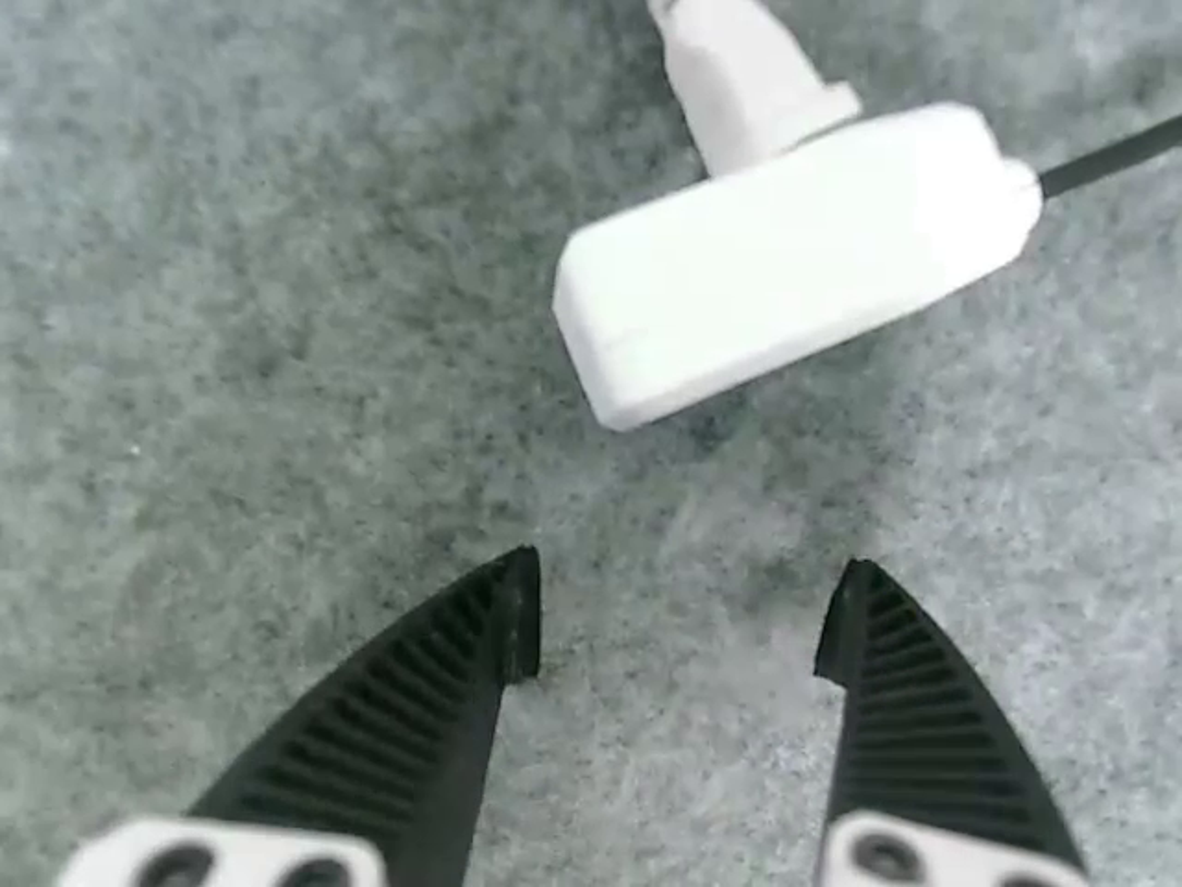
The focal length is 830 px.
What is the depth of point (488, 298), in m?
0.119
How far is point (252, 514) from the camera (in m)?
0.126
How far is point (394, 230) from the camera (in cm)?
11.7
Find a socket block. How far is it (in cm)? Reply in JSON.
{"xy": [795, 257], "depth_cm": 8.6}
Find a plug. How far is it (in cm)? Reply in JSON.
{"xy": [739, 65], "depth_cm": 9.5}
